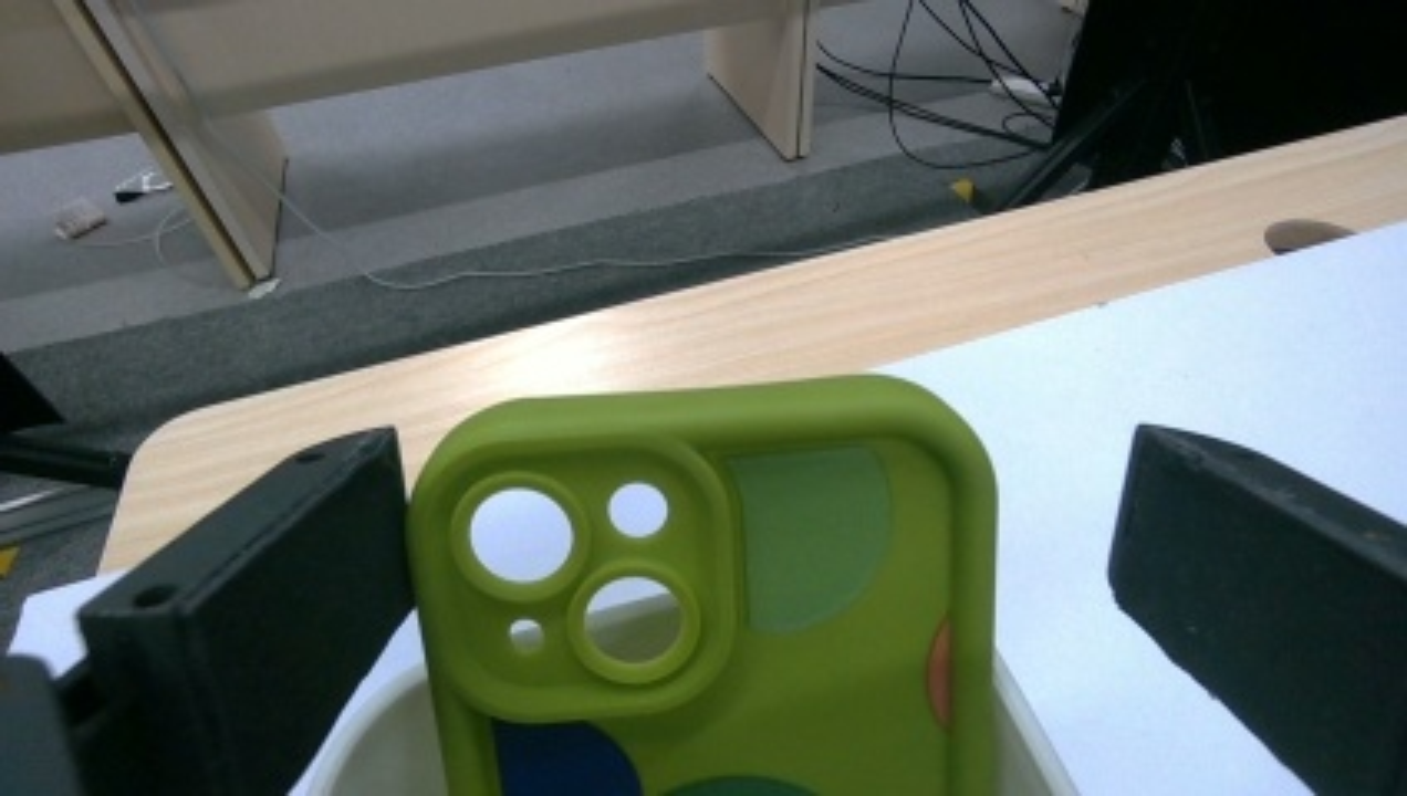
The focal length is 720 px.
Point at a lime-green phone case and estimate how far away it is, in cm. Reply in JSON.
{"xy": [778, 505], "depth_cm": 10.2}
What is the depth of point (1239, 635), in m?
0.075
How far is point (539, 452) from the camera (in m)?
0.086
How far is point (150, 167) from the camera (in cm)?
177.8
